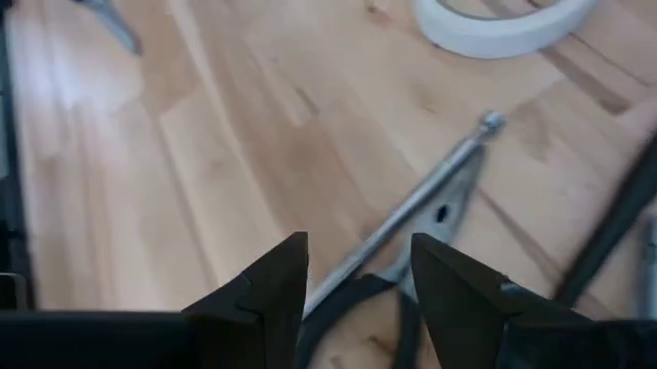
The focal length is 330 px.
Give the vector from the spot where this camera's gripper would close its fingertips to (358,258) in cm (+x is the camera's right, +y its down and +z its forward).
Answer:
(0.4, 1.9, 6.3)

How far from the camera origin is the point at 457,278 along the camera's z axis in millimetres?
75

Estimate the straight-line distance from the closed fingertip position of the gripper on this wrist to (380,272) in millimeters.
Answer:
64

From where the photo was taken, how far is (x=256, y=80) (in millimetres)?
231

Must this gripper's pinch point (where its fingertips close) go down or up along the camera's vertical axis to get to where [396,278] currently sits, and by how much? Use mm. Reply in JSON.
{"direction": "down", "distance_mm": 26}

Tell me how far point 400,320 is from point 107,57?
322 millimetres

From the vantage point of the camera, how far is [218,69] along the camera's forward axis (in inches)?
9.69

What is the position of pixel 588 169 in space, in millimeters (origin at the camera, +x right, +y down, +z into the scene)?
(119, -8, 152)

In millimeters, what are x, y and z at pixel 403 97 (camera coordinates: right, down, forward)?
(42, -51, 192)

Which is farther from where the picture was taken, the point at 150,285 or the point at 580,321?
the point at 150,285

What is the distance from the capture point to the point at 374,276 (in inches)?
6.41

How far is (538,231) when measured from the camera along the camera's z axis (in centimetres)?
15.1

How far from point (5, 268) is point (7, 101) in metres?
0.179

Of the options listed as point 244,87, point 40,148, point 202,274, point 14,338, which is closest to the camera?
point 14,338

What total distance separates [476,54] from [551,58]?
3.7 centimetres

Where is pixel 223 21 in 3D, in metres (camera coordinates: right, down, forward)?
(-0.084, -0.130, 0.259)

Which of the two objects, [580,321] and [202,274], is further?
[202,274]

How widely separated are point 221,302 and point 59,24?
418 mm

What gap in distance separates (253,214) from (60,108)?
9.16 inches

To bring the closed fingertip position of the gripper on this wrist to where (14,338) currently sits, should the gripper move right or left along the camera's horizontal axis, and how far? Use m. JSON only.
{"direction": "left", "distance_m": 0.044}

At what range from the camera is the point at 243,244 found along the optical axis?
198 mm

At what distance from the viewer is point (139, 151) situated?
9.75 inches

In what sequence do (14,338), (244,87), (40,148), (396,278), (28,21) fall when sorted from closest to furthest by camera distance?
(14,338) → (396,278) → (244,87) → (40,148) → (28,21)

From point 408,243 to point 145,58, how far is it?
0.261m

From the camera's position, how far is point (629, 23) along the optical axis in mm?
164

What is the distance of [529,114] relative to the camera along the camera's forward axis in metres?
0.167

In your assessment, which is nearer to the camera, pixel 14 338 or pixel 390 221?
pixel 14 338
